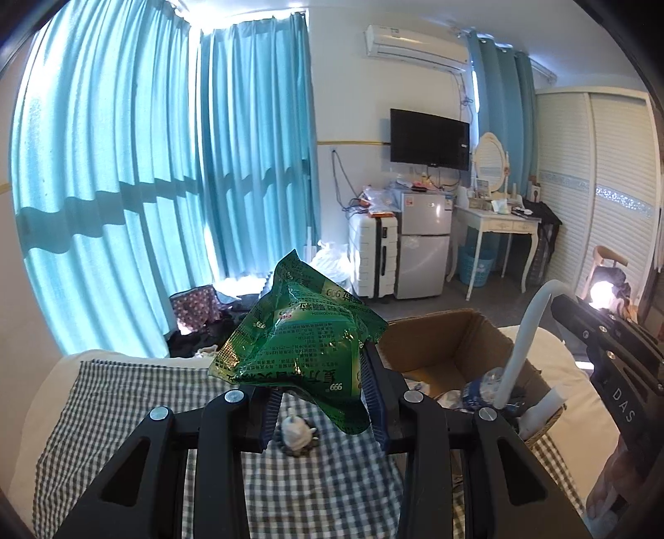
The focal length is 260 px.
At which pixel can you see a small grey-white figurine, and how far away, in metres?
(297, 431), 0.343 metres

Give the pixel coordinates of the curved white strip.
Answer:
(525, 328)

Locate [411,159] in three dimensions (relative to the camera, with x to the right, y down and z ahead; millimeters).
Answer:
(686, -960, 1712)

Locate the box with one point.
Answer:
[448,344]

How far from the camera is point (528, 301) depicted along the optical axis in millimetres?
1701

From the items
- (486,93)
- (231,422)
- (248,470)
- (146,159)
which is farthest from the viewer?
(486,93)

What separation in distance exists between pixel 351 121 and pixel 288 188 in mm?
736

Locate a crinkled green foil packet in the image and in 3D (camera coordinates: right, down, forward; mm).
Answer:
(299, 332), at (-8, 17, 88)

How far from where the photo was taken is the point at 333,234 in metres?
2.02

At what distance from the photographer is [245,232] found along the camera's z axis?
6.686ft

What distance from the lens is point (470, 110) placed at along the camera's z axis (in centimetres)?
153.4

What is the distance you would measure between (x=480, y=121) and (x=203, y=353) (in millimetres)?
2710

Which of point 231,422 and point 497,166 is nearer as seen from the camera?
point 231,422

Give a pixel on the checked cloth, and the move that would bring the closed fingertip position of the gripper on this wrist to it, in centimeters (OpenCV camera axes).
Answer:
[125,394], offset (-44.4, 21.3, 28.0)

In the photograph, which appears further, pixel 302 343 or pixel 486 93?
pixel 486 93

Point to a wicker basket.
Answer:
[548, 423]

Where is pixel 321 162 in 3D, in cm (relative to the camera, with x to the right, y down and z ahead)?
(-0.7, -91.9, 177.2)

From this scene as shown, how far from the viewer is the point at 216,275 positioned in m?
2.11

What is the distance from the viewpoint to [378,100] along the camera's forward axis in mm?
1551

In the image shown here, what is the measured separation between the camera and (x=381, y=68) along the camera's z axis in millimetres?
1420

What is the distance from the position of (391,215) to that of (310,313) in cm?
162.8

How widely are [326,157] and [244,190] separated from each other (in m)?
0.70

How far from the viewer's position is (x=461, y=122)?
155.0cm
